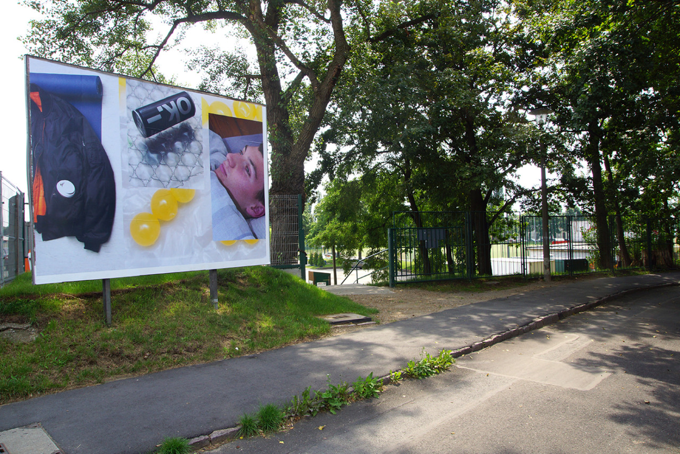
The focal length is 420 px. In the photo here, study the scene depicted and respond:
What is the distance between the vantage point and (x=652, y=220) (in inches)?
832

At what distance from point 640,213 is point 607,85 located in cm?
1260

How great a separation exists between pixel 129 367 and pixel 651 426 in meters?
5.98

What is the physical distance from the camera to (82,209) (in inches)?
250

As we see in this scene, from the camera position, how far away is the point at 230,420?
404 centimetres

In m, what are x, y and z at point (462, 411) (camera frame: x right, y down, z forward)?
(1.31, 1.96, 4.46)

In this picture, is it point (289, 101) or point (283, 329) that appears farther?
point (289, 101)

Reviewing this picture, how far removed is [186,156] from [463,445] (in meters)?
6.42

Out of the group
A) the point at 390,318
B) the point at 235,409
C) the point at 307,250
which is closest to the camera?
the point at 235,409

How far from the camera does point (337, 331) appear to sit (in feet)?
25.7

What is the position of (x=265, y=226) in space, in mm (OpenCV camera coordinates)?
(-1569, -6, 8898)

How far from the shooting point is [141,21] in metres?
16.2

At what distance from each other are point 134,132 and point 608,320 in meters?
10.3

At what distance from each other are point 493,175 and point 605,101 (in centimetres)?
394

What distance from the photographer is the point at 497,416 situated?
432 centimetres

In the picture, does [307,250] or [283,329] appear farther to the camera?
[307,250]

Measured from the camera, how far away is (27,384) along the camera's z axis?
478 cm

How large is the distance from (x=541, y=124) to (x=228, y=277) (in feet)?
37.6

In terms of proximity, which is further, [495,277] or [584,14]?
[495,277]

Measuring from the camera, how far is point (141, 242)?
22.9ft

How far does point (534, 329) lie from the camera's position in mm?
8453

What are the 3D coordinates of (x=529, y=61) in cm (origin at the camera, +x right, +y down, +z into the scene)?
(770, -669, 1703)

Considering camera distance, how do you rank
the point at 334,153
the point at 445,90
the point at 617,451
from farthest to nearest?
1. the point at 334,153
2. the point at 445,90
3. the point at 617,451
